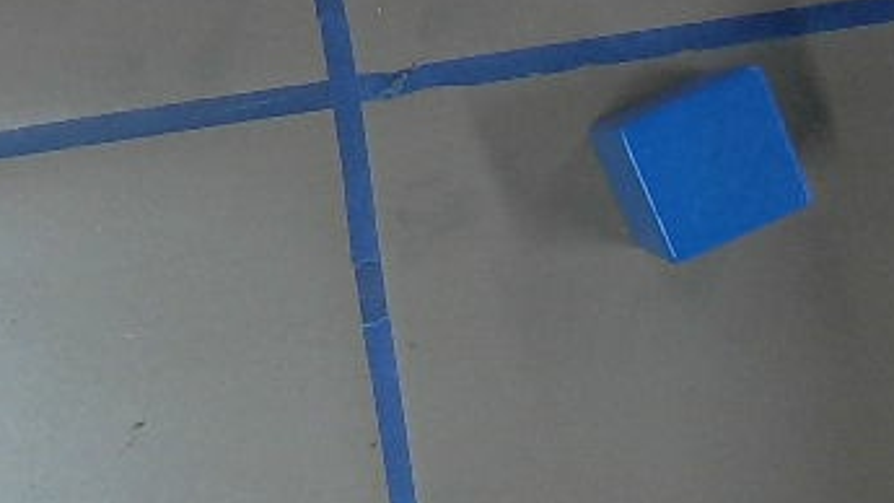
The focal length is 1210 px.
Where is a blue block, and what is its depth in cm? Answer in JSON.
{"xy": [703, 164], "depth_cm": 38.6}
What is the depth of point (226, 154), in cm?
43.5
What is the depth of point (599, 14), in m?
0.427
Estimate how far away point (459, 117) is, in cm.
43.3
